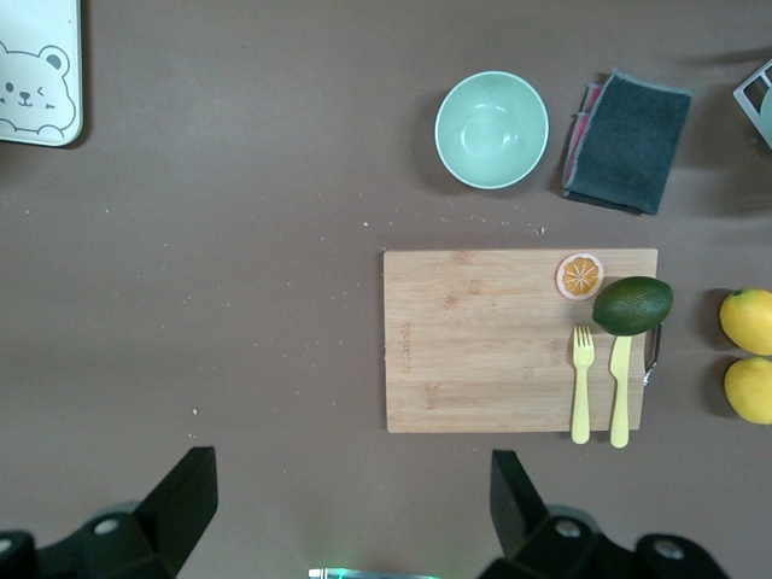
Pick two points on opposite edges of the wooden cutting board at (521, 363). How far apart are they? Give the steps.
True size ≈ 23.6 cm
Edges: (520, 250), (522, 431)
Size in pixels = √((522 - 520)² + (431 - 250)²) = 181 px
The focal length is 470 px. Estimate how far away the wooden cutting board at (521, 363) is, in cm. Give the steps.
Depth = focal length × true size / size in pixels = 470 × 23.6 / 181 = 61.3 cm
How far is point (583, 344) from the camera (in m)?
0.57
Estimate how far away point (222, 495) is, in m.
0.65
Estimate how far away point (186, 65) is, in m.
0.54
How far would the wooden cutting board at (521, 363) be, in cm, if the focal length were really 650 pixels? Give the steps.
Depth = focal length × true size / size in pixels = 650 × 23.6 / 181 = 84.8 cm
